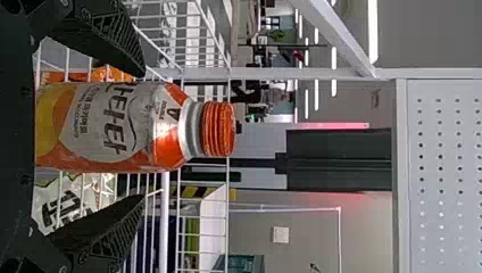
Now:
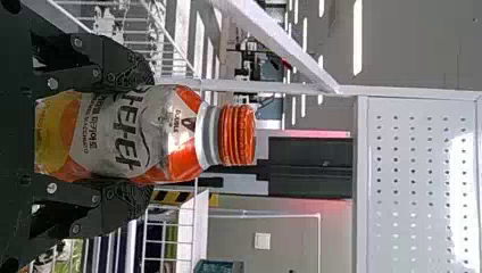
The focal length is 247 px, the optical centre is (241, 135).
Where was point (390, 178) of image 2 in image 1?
[434, 165]
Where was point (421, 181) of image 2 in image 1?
[469, 168]
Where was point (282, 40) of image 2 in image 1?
[329, 16]
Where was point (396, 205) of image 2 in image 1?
[441, 194]
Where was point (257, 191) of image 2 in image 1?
[275, 185]
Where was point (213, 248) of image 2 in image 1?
[231, 242]
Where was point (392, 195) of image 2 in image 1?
[437, 182]
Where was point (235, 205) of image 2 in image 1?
[253, 199]
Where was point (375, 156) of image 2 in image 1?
[416, 142]
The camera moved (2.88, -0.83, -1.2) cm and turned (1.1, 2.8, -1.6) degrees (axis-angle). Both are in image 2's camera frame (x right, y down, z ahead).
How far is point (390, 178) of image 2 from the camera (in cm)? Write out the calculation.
In image 1: (434, 165)
Lens distortion: small
Corrected for the turn = (434, 165) rotated by (-1.1, -2.8, 1.6) degrees = (415, 174)
Parallax in x = 415 − 390 = 25 px
Pixels from centre = 415 − 241 = 174 px
Depth = (focal length × move right − pixels from centre × move ahead) / parallax = (247 × 2.88 − 174 × (-1.2)) / 25 = (711.36 − (-208.8)) / 25 = 920.16 / 25 = 36.8 cm
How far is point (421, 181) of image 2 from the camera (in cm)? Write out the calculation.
In image 1: (469, 168)
Lens distortion: small
Corrected for the turn = (469, 168) rotated by (-1.1, -2.8, 1.6) degrees = (447, 177)
Parallax in x = 447 − 421 = 26 px
Pixels from centre = 447 − 241 = 206 px
Depth = (focal length × move right − pixels from centre × move ahead) / parallax = (247 × 2.88 − 206 × (-1.2)) / 26 = (711.36 − (-247.2)) / 26 = 958.56 / 26 = 36.9 cm
